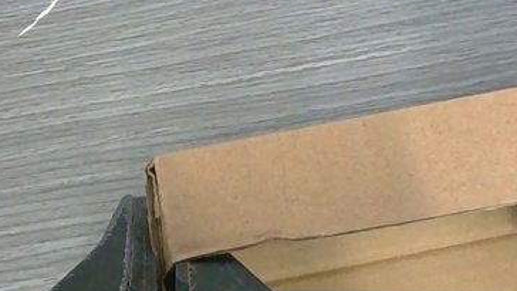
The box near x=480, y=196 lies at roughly 3.9 inches from the camera.
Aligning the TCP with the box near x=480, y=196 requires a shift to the right.
